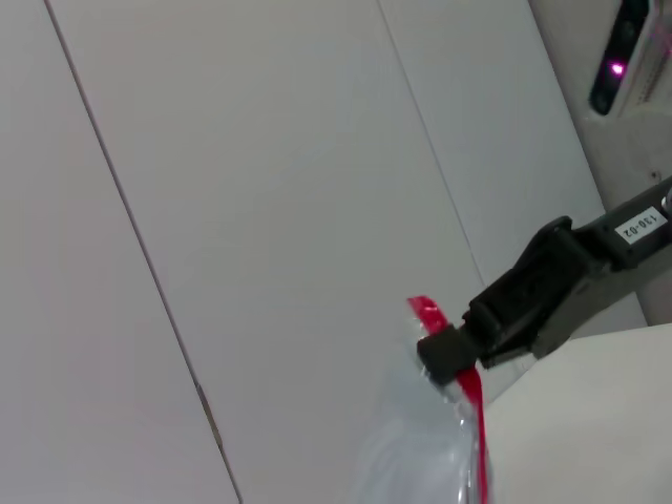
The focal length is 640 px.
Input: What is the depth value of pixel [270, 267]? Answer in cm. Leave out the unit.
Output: 50.5
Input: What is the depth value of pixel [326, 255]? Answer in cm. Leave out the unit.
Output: 54.3
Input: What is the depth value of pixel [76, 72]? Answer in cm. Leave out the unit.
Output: 44.2
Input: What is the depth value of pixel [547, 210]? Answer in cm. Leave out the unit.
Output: 77.5
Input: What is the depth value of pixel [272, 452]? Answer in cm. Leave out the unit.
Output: 47.0
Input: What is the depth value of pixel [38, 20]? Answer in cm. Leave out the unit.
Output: 43.3
